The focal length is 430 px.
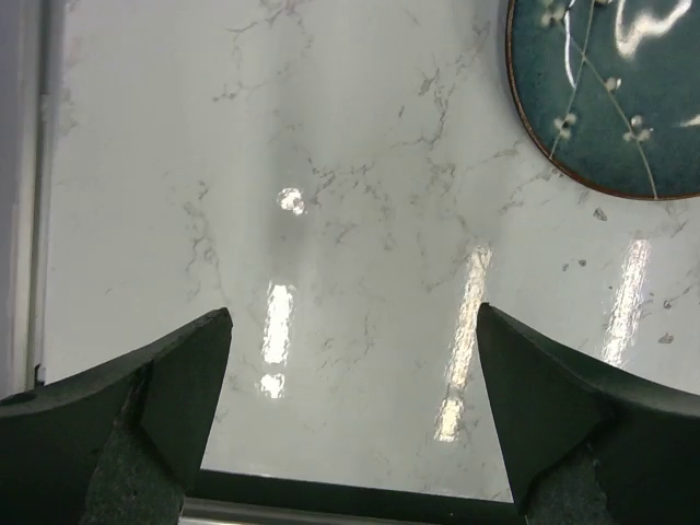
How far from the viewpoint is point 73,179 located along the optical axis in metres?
0.262

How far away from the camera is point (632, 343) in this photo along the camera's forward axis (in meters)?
0.298

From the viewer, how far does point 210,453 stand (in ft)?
0.969

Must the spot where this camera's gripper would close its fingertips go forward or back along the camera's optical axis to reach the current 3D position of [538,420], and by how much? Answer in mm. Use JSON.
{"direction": "back", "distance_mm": 51}

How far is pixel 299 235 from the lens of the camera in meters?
0.275

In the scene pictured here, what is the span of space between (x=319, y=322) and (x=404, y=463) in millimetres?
120

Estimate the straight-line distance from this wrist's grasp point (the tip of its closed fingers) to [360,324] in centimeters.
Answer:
13.8

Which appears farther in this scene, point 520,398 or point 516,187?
point 516,187

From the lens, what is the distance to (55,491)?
0.216ft

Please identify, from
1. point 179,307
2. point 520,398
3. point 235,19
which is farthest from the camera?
point 179,307

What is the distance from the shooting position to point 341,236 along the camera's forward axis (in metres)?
0.276

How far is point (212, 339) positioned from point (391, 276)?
16.5 centimetres

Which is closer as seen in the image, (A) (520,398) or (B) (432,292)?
(A) (520,398)

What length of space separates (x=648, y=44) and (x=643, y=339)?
0.637ft

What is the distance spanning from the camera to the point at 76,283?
0.272 meters

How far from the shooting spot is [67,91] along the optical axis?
9.99 inches

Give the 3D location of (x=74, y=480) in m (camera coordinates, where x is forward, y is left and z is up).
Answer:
(0.068, 0.045, -0.035)

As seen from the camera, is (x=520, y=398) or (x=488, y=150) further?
(x=488, y=150)

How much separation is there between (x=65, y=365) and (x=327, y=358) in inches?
6.85

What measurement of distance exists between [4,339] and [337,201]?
0.246 metres

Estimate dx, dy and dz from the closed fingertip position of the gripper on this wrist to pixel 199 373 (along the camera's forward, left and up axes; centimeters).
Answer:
(-3.0, 4.2, -1.2)

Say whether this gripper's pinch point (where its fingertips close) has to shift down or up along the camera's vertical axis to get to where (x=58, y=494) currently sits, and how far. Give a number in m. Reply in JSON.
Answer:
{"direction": "down", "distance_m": 0.018}

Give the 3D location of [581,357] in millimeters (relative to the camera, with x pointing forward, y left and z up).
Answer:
(97, -51, -21)

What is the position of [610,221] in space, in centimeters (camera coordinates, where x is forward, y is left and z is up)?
(28.3, -16.9, 2.8)

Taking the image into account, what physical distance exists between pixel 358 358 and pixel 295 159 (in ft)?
0.448

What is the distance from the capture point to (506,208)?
27.8cm

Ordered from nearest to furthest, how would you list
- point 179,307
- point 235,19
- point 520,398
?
point 520,398 → point 235,19 → point 179,307
